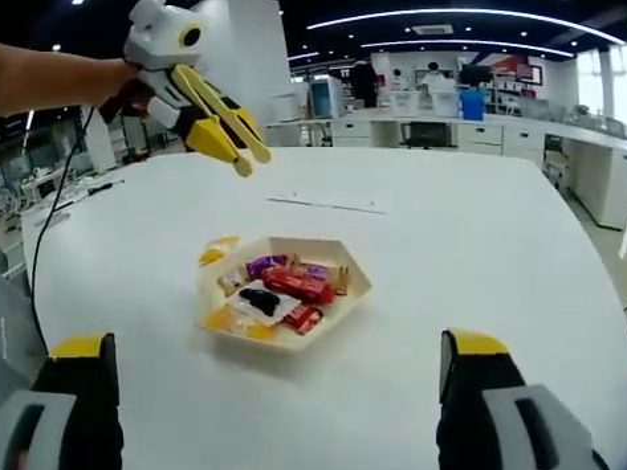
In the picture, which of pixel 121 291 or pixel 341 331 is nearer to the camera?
pixel 341 331

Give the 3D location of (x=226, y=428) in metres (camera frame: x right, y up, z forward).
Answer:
(-0.068, -0.169, 0.190)

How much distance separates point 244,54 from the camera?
2.649 metres

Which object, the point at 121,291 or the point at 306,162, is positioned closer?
the point at 121,291

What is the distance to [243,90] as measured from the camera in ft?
8.993

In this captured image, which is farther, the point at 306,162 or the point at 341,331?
the point at 306,162

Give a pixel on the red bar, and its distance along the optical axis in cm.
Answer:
(298, 283), 32.3 cm

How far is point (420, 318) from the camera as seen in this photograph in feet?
0.955

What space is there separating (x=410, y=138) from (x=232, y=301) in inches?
130.88

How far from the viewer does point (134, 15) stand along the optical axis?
0.539ft

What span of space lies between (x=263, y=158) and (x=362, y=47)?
6.967 m

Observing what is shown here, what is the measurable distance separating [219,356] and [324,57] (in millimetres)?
6745

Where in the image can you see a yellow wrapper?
(218, 250)

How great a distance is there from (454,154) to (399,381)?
93.1 centimetres

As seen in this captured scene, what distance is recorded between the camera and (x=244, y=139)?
0.263 metres

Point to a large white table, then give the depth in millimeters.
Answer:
[456, 264], 367 millimeters

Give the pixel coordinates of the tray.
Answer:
(326,319)

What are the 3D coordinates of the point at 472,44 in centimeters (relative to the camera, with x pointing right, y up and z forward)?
(419.4, 456.7, 492.2)

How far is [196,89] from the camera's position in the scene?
0.786ft

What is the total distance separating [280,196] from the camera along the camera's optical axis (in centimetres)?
68.9

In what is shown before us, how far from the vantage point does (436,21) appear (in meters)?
4.201

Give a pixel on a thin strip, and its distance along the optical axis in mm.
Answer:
(330, 204), 605 mm
